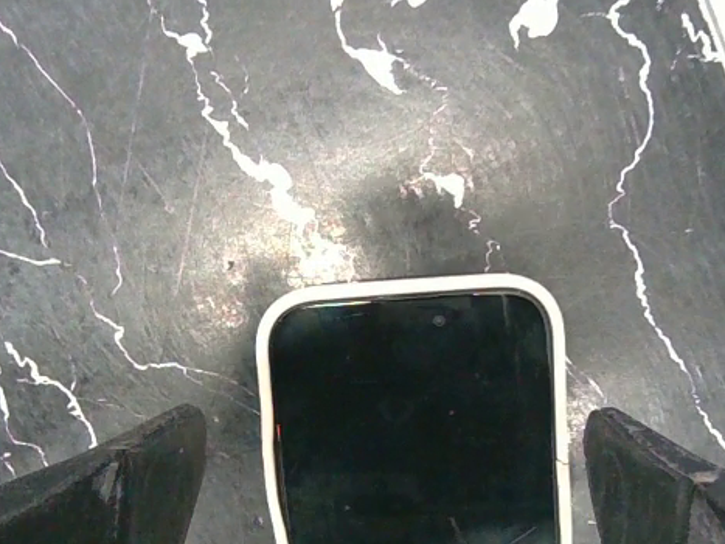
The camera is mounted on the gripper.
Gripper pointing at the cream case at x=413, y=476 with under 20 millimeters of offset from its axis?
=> No
